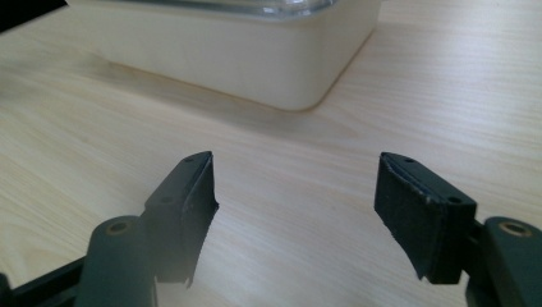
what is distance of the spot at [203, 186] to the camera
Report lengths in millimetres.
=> around 88 mm
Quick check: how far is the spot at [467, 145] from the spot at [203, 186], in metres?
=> around 0.175 m
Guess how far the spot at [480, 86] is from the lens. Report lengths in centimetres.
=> around 21.7 cm
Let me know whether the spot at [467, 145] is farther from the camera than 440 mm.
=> no
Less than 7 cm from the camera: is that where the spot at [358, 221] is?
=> no
